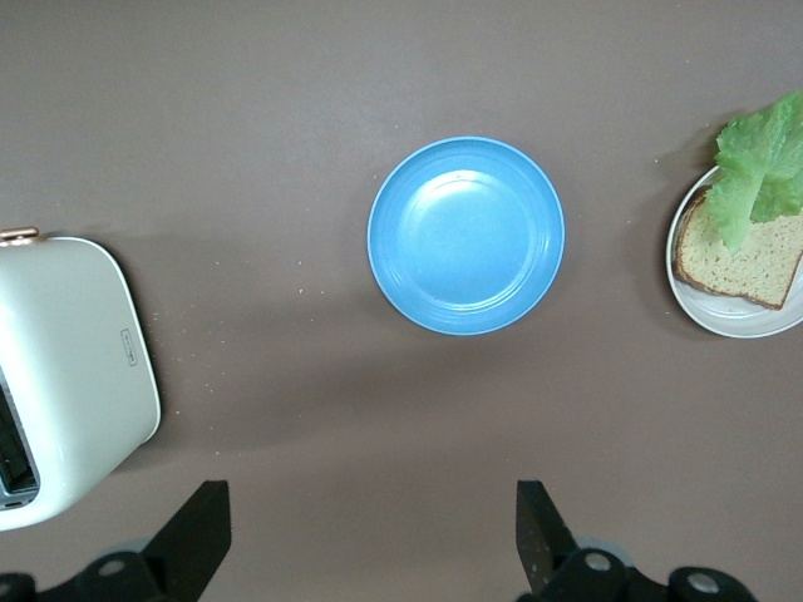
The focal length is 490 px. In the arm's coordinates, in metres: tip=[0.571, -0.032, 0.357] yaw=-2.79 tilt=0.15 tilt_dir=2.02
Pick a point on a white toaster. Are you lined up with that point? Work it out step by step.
White toaster: pixel (79, 400)
Where the gripper would land: (389, 286)
Gap right in the picture ≈ -0.256 m
Gap up in the picture ≈ -0.066 m
Picture right, in the arm's axes = (cos(yaw), sin(yaw)) = (cos(-2.79), sin(-2.79)) = (-0.939, -0.344)
Picture up, in the arm's axes = (-sin(yaw), cos(yaw)) = (0.344, -0.939)
Move = gap right × picture right + gap up × picture up = -0.256 × (-0.939, -0.344) + (-0.066) × (0.344, -0.939) = (0.218, 0.150) m
Goal = tip + move = (0.571, -0.032) + (0.218, 0.150) = (0.789, 0.118) m
Length of the move = √(0.218² + 0.150²) = 0.265 m
Lined up (within 0.02 m)? 0.265 ≥ 0.02, so no
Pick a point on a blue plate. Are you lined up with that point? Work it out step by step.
Blue plate: pixel (467, 232)
Where the gripper would land: (389, 286)
Gap right in the picture ≈ 0.082 m
Gap up in the picture ≈ 0.052 m
Picture right, in the arm's axes = (cos(yaw), sin(yaw)) = (cos(-2.79), sin(-2.79)) = (-0.939, -0.344)
Picture up, in the arm's axes = (-sin(yaw), cos(yaw)) = (0.344, -0.939)
Move = gap right × picture right + gap up × picture up = 0.082 × (-0.939, -0.344) + 0.052 × (0.344, -0.939) = (-0.059, -0.077) m
Goal = tip + move = (0.571, -0.032) + (-0.059, -0.077) = (0.512, -0.109) m
Length of the move = √((-0.059)² + (-0.077)²) = 0.097 m
Lined up (within 0.02 m)? 0.097 ≥ 0.02, so no
